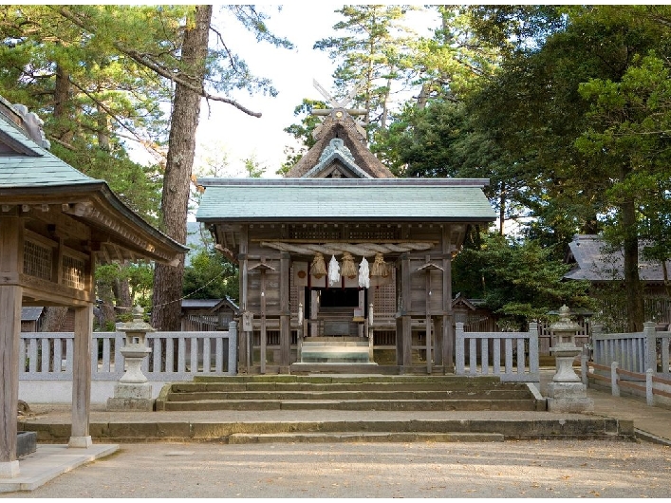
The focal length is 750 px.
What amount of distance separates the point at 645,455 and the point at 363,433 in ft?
13.1

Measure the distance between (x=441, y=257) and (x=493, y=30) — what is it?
30.9 ft

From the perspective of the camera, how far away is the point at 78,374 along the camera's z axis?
10.0 m

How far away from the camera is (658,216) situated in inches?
656

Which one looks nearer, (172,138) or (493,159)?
(172,138)

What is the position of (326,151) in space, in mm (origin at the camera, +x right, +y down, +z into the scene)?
(-271, -3174, 23780)

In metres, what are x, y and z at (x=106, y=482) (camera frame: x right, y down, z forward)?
(-2.44, 2.46, 7.99)

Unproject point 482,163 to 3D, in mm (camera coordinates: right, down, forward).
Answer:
(5810, -3467, 29651)

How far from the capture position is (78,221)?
9587mm

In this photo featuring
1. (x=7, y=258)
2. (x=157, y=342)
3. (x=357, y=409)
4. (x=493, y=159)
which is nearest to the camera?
(x=7, y=258)

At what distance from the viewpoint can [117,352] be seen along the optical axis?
51.4 ft

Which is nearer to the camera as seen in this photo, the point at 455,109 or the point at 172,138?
the point at 172,138

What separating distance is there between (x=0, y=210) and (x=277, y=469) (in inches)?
167

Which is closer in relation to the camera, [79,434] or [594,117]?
[79,434]

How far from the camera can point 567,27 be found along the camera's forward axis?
19.2m

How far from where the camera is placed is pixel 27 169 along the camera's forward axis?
793 cm

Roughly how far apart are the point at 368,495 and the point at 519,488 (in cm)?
160

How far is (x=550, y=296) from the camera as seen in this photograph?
83.5 ft

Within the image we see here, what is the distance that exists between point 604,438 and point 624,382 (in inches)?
197

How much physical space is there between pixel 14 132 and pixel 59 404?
8584 millimetres

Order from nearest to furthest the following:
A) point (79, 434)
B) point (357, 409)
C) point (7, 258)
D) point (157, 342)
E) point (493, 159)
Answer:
point (7, 258) < point (79, 434) < point (357, 409) < point (157, 342) < point (493, 159)

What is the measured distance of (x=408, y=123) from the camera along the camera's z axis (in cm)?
3705

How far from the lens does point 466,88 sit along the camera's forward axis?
34120 mm
